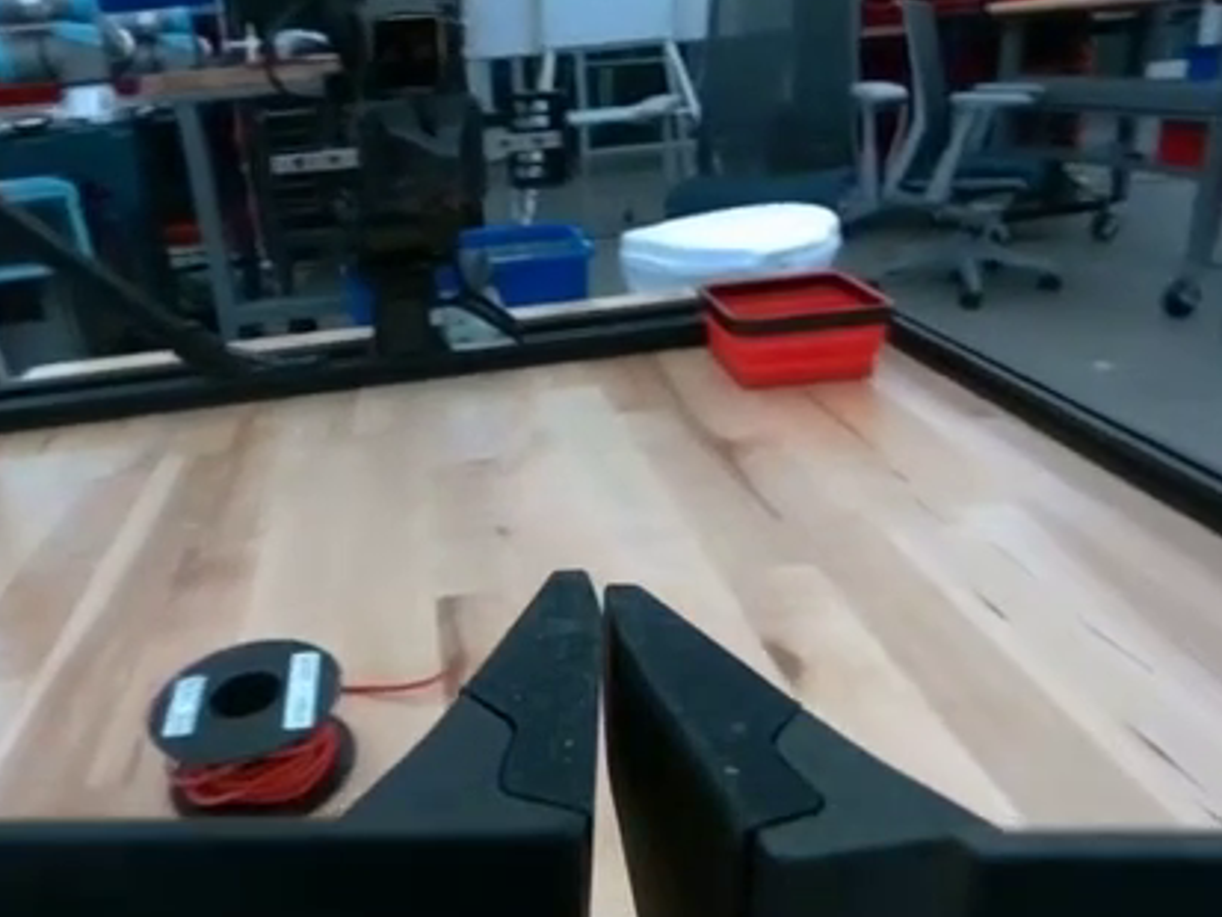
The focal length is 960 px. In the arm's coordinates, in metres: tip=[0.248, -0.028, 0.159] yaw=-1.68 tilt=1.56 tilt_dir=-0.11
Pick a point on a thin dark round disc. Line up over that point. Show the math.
Thin dark round disc: pixel (247, 702)
Going straight down, the gripper lands: below the picture
Gap right in the picture ≈ -0.120 m
Gap up in the picture ≈ 0.190 m
Picture right, in the arm's axes = (cos(yaw), sin(yaw)) = (cos(-1.68), sin(-1.68)) = (-0.109, -0.994)
Picture up, in the arm's axes = (-sin(yaw), cos(yaw)) = (0.994, -0.109)
Move = gap right × picture right + gap up × picture up = -0.120 × (-0.109, -0.994) + 0.190 × (0.994, -0.109) = (0.202, 0.099) m
Target = tip + move = (0.248, -0.028) + (0.202, 0.099) = (0.450, 0.071) m
Distance to move = √(0.202² + 0.099²) = 0.225 m
Already lined up (within 0.02 m)? 0.225 ≥ 0.02, so no
